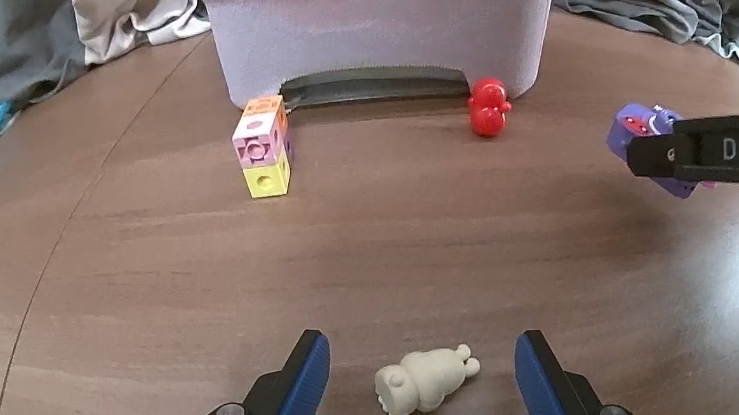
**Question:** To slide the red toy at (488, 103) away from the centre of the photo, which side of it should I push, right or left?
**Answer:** Left

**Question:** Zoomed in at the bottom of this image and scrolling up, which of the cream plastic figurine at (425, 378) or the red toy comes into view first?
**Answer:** The cream plastic figurine

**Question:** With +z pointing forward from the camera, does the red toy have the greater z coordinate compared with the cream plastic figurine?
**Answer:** Yes

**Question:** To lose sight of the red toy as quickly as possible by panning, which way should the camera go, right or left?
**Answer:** Left

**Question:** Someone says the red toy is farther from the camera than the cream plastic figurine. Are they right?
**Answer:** Yes

